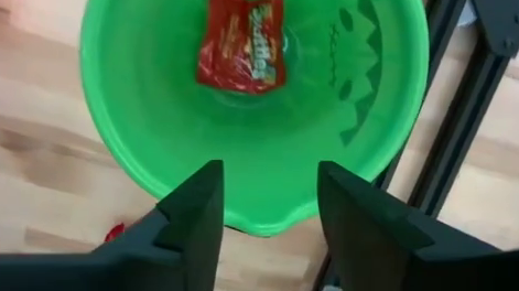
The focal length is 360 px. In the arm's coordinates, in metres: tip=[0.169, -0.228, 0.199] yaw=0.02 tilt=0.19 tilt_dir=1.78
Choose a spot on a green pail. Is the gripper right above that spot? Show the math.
Green pail: pixel (358, 133)
Going straight down, the gripper lands at: (266, 100)
Error right in the image ≈ 0.051 m
Error up in the image ≈ -0.007 m
Image right, in the arm's axes = (cos(yaw), sin(yaw)) = (cos(0.02), sin(0.02)) = (1.000, 0.020)
Image up, in the arm's axes = (-sin(yaw), cos(yaw)) = (-0.020, 1.000)
Move = error right · image right + error up · image up = 0.051 · (1.000, 0.020) + (-0.007) · (-0.020, 1.000) = (0.051, -0.006) m
New position = tip + move = (0.169, -0.228) + (0.051, -0.006) = (0.220, -0.234) m
Distance to move = √(0.051² + (-0.006)²) = 0.051 m
Lined up (within 0.02 m)? 0.051 ≥ 0.02, so no
